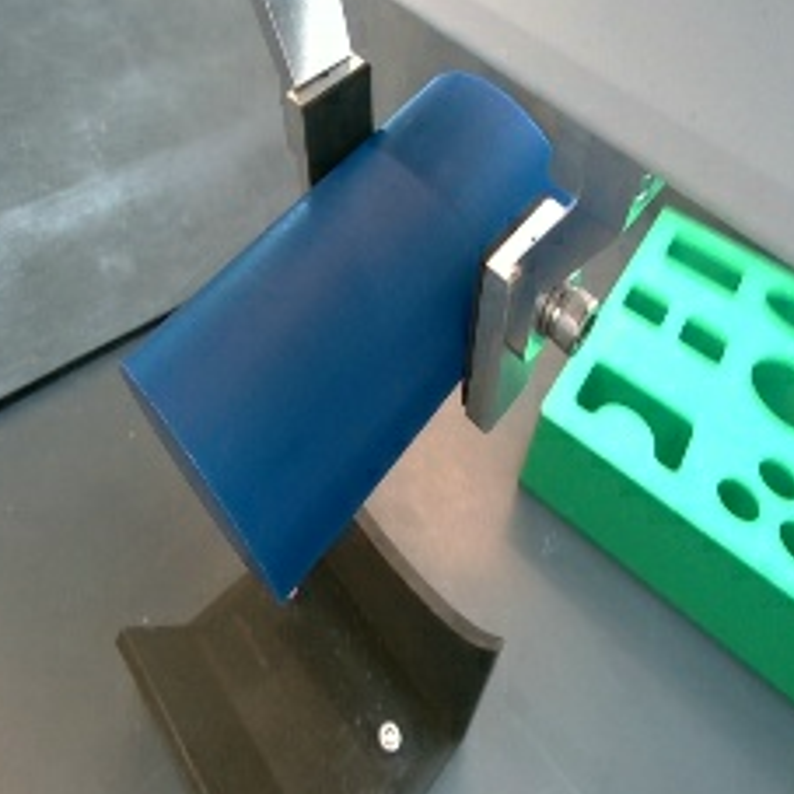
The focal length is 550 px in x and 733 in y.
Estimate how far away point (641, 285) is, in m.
0.380
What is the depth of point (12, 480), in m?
0.308
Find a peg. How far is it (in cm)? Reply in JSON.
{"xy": [334, 334], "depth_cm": 11.6}
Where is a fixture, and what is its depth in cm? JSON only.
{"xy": [299, 718], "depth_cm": 24.9}
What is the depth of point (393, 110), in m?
0.509
